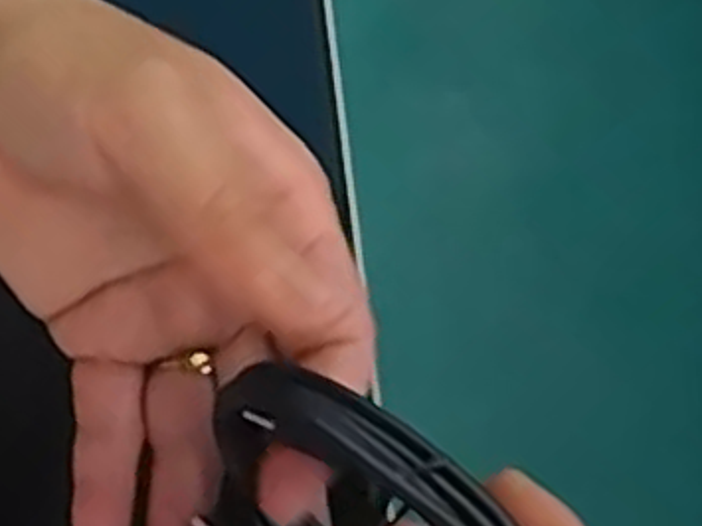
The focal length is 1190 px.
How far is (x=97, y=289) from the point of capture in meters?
0.28

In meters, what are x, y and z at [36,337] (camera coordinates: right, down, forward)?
(-0.120, 0.028, 0.444)

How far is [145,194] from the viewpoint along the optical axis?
22.8 cm

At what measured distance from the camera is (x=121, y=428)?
10.78 inches

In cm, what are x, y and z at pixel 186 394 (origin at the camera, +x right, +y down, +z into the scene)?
(-3.8, 3.1, 27.5)

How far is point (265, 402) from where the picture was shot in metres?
0.23

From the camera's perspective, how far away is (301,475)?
23.8 cm

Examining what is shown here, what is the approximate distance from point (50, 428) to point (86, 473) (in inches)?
7.09

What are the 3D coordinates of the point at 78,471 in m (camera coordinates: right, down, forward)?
(-0.063, 0.048, 0.270)

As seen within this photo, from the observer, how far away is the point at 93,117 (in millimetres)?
228

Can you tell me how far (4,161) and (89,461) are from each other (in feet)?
0.23

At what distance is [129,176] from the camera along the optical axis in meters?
0.23

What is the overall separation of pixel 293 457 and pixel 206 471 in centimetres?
3.7

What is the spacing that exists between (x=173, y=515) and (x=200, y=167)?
8.5 cm

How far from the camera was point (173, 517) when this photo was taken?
0.865ft

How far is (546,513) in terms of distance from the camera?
0.24m
